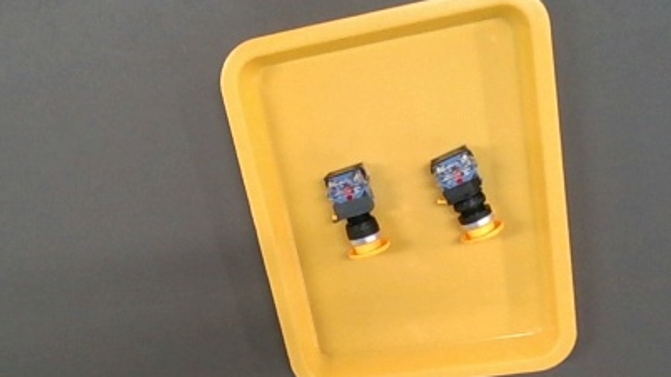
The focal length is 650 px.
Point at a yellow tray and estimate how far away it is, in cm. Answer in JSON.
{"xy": [389, 87], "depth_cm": 54.7}
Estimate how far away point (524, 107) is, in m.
0.533
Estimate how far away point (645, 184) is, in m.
0.546
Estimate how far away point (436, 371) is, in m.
0.612
